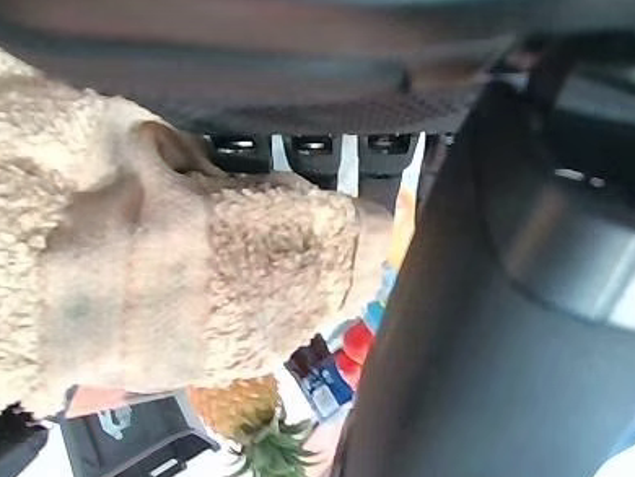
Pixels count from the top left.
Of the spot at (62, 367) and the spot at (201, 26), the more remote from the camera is the spot at (62, 367).
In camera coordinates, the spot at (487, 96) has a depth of 0.060 metres.
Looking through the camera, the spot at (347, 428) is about 0.087 metres away.
